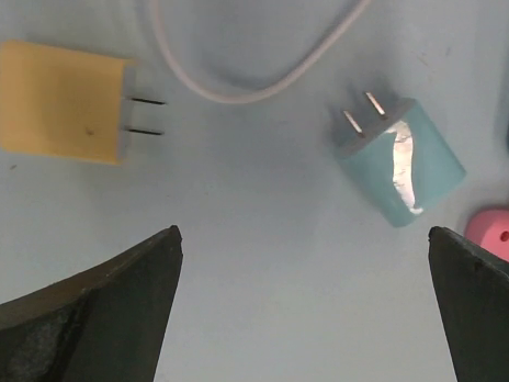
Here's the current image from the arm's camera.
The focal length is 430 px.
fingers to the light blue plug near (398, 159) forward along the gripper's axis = 0.04 m
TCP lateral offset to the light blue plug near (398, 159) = Right: 0.04 m
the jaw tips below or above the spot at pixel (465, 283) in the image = Above
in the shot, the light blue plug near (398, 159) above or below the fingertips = Above
